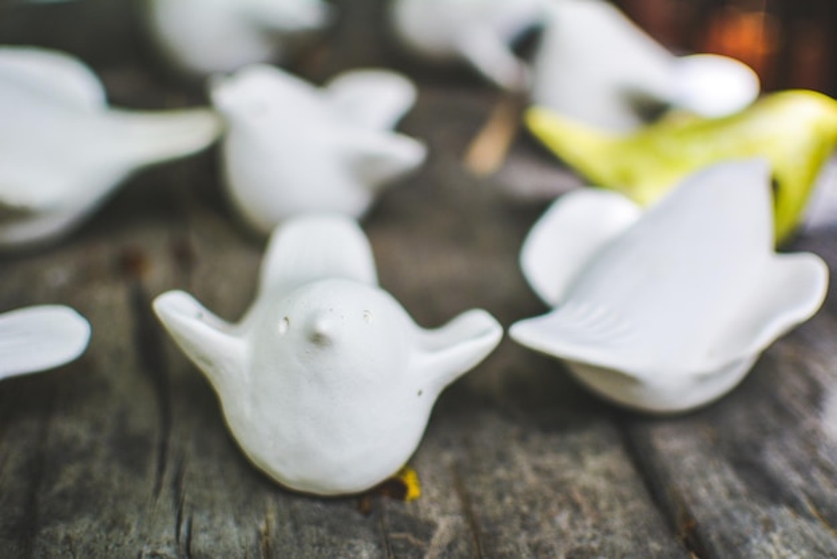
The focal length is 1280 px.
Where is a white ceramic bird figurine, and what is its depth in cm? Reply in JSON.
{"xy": [325, 361], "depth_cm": 26.3}
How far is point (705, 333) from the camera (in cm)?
28.8
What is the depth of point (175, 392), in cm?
30.7
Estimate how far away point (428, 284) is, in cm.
35.2
